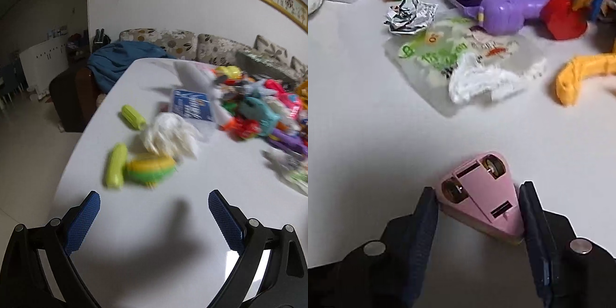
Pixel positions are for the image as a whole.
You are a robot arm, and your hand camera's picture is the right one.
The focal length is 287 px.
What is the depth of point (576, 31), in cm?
18.4
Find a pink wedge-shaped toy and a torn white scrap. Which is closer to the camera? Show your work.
Pink wedge-shaped toy: pixel (483, 191), depth ~ 11.8 cm
Torn white scrap: pixel (491, 78), depth ~ 15.1 cm
Compare the depths: 11.8 < 15.1
Answer: pink wedge-shaped toy
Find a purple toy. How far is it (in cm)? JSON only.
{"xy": [503, 7], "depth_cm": 16.9}
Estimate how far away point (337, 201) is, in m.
0.137
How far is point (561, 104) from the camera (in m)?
0.158
